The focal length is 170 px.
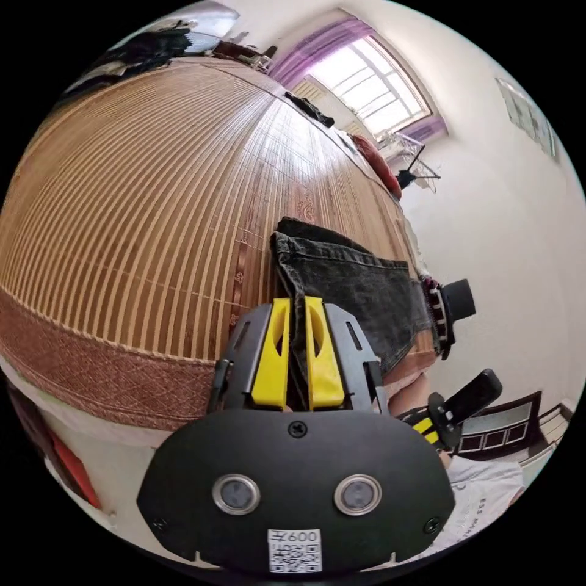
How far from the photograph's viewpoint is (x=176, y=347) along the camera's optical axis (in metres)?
0.09

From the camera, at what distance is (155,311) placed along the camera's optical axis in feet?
0.27

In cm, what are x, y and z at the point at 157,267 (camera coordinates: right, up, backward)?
(-8.9, 2.0, -8.9)

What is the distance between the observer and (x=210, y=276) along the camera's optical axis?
0.367 feet

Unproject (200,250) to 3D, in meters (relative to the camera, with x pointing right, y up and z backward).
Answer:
(-0.068, 0.034, -0.111)

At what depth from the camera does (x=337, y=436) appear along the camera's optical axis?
44mm

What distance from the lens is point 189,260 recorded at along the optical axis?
104 mm

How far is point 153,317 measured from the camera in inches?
3.22

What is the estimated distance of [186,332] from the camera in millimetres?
93

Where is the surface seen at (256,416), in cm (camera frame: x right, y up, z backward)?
(-1.3, -4.0, -4.9)

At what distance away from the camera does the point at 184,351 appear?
0.09m

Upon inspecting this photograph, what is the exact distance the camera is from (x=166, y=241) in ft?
0.32
